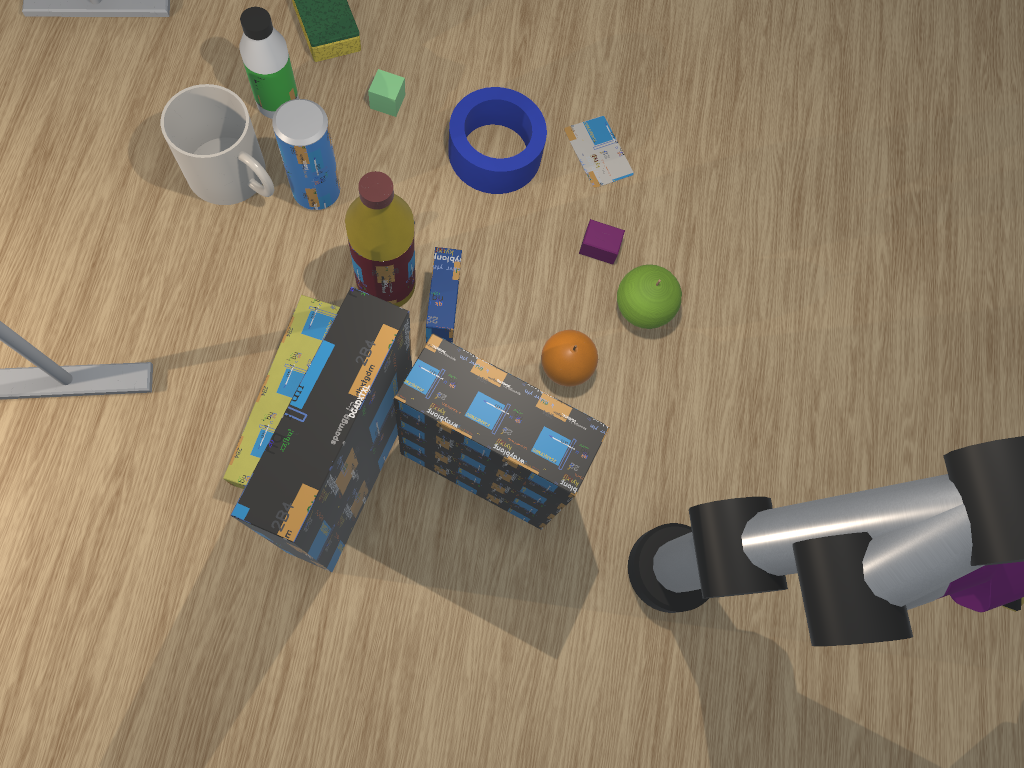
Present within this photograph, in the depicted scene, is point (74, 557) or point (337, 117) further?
point (337, 117)

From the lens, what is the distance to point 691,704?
813 mm

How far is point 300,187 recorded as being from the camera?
0.882 meters

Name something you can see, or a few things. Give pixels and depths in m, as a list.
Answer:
- box (443,293): 0.841 m

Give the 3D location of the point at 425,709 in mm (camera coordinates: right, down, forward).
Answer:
(-82, 307, 787)

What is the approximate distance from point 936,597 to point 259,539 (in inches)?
23.37

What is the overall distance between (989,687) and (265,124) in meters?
0.982

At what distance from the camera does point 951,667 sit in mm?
848

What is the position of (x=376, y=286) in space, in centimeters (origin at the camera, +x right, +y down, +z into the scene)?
(-13.7, -9.9, 84.4)

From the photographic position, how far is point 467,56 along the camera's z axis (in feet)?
3.312

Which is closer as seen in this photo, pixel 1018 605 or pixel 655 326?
pixel 1018 605

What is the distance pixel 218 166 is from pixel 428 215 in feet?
0.743

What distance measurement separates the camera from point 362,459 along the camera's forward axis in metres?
0.711

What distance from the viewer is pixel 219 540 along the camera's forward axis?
814 millimetres

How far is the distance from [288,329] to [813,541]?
539 mm

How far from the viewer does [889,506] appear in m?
0.554

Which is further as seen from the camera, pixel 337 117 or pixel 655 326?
pixel 337 117

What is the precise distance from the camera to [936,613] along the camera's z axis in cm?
86.3
